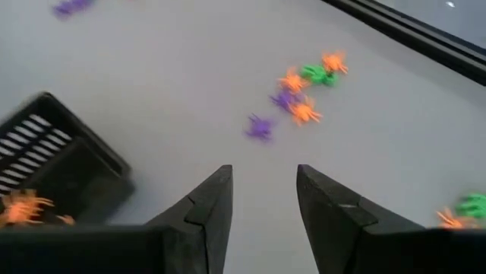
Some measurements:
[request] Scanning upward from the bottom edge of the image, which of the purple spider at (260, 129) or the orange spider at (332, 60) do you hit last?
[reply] the orange spider
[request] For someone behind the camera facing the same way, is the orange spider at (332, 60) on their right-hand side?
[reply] yes
